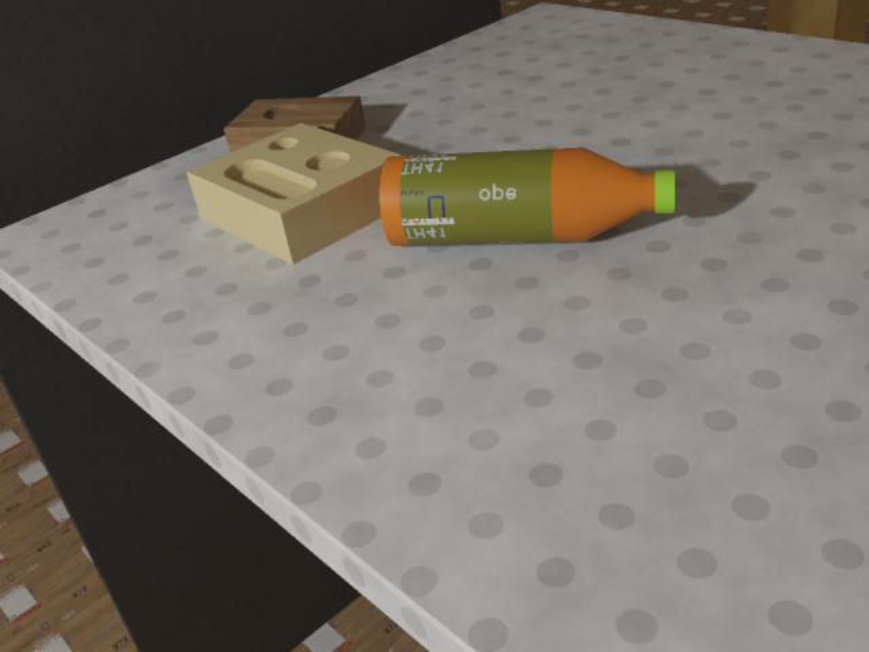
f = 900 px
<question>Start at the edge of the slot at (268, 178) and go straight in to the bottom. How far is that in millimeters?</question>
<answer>10mm</answer>
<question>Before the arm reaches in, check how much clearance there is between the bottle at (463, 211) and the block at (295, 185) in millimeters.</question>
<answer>22mm</answer>
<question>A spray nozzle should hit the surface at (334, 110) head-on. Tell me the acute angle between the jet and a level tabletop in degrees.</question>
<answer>89°</answer>
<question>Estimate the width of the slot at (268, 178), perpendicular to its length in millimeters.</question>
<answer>38mm</answer>
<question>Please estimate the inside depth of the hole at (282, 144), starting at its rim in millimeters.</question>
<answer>9mm</answer>
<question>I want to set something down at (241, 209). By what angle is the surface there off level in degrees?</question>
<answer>90°</answer>
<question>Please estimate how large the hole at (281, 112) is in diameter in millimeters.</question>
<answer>38mm</answer>
